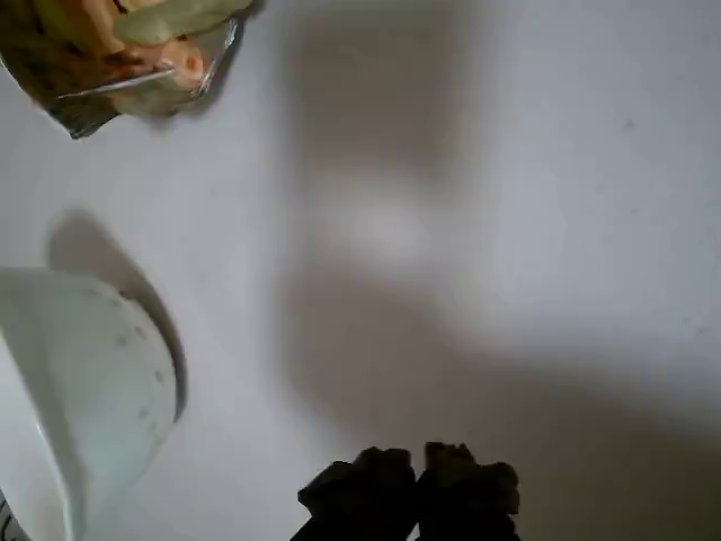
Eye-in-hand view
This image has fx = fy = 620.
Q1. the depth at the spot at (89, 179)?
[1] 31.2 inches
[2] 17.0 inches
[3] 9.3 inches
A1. [3]

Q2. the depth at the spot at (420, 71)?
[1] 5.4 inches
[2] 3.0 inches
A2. [1]

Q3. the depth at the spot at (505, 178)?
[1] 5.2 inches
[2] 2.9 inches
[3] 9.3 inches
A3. [1]

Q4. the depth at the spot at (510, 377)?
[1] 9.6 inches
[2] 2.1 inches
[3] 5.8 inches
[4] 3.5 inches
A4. [3]

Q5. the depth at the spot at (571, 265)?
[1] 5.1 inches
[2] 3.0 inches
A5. [1]

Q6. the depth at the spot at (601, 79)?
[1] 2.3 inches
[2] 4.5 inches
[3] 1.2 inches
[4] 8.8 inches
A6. [2]

